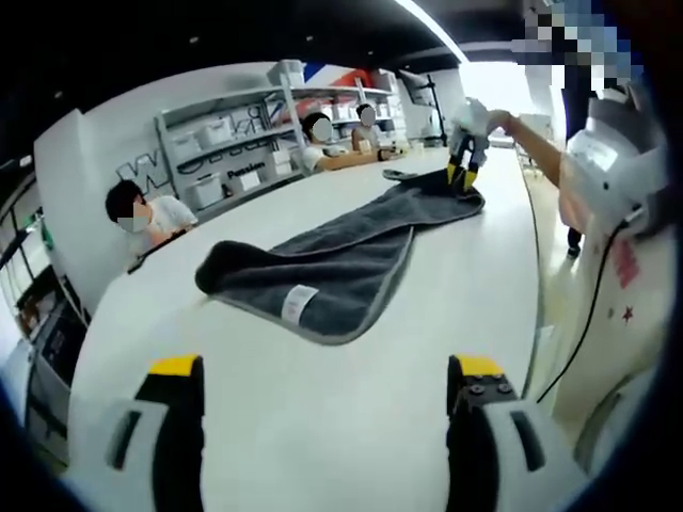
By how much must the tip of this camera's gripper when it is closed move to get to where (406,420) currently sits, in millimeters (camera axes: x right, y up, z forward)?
(55, -71, 2)

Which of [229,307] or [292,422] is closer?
[292,422]

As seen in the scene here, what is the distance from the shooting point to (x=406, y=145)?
4.392 feet

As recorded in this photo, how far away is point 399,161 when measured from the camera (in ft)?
3.848

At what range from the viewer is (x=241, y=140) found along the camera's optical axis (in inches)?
80.62

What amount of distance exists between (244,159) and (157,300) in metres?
3.060

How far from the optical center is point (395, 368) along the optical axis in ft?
0.562

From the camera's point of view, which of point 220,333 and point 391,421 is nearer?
point 391,421

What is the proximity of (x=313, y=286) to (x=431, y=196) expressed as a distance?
14.29 inches

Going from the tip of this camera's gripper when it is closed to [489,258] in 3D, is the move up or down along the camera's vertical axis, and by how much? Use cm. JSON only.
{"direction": "up", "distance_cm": 4.7}

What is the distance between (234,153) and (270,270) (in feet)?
10.303

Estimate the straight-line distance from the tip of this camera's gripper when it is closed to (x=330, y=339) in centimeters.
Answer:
9.8

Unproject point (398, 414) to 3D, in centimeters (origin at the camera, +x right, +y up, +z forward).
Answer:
(4.8, -11.9, 13.3)

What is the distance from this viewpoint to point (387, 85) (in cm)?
393.9

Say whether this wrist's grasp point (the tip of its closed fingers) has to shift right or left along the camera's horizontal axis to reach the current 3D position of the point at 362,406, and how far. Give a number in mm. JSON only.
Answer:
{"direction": "right", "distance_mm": 24}

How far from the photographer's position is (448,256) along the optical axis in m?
0.292

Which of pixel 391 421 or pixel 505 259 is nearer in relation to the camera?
pixel 391 421

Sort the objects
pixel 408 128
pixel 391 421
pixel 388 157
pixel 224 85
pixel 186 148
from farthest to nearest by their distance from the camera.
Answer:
pixel 408 128 > pixel 224 85 > pixel 186 148 > pixel 388 157 > pixel 391 421

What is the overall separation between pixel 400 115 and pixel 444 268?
5.435m

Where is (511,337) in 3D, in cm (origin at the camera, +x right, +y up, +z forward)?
(16.6, -7.7, 15.2)

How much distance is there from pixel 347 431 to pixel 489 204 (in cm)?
50.7

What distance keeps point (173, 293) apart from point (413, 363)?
18.83 inches

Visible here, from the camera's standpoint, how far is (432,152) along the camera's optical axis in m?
1.339

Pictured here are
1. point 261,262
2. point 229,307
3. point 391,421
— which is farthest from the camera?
point 261,262

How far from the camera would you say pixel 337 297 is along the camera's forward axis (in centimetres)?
25.8

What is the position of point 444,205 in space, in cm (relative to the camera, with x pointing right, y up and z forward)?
(23.2, 10.7, 42.8)

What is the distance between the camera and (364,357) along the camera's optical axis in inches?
7.47
